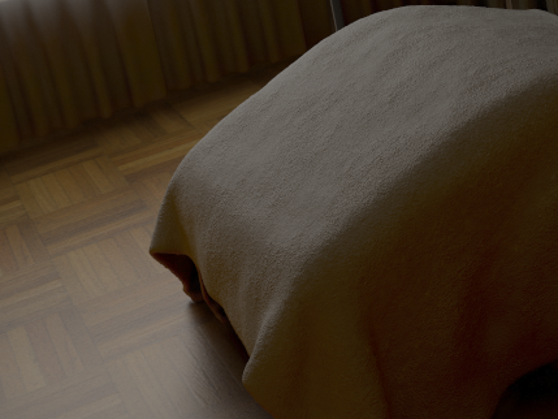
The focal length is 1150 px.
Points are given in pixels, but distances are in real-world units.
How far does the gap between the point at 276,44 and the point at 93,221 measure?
3.15 feet

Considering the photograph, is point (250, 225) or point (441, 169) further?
point (250, 225)

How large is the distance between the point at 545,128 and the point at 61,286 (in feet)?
4.12

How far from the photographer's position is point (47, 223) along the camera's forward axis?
9.48ft

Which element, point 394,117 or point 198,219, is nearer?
point 394,117

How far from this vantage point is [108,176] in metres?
3.08

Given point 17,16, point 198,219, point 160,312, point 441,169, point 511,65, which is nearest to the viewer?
point 441,169

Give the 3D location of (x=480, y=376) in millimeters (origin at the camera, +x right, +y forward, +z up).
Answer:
(311, 1827, -254)

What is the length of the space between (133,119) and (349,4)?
0.78 metres

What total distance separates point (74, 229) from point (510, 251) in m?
1.35

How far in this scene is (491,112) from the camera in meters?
1.71

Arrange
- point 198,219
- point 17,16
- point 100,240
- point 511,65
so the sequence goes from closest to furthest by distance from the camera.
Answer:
1. point 511,65
2. point 198,219
3. point 100,240
4. point 17,16

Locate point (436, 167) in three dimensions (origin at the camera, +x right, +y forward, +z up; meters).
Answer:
(0.23, 1.69, 0.06)

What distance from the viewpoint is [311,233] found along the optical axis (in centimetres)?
171

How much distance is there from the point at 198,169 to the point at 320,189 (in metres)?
0.36

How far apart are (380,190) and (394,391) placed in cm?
31

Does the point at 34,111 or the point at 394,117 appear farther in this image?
the point at 34,111

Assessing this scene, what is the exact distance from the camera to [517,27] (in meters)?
2.04

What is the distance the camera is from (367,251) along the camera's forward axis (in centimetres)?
167

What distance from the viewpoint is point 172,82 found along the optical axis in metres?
3.48

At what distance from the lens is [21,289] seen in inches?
102

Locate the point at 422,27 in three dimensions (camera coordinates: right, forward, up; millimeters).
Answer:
(259, 2050, 326)

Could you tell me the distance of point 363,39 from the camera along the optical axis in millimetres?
2094
